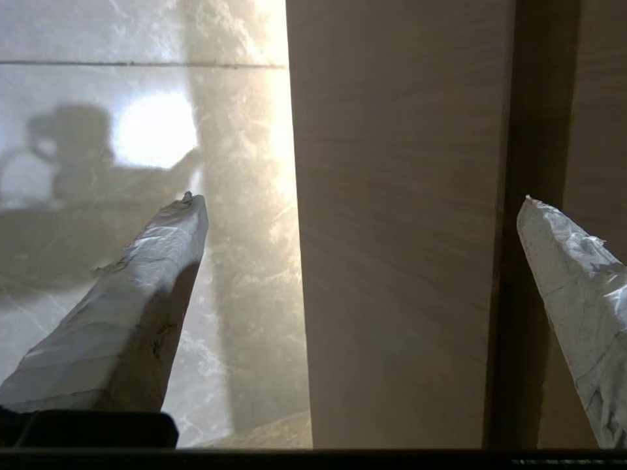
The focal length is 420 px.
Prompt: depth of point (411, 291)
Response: I'd say 27.5 centimeters.

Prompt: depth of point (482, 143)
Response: I'd say 20.0 centimeters.

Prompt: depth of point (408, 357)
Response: I'd say 29.0 centimeters.

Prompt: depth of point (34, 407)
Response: I'd say 6.2 centimeters.

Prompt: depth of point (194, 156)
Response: I'd say 62.0 centimeters.

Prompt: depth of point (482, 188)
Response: I'd say 20.4 centimeters.

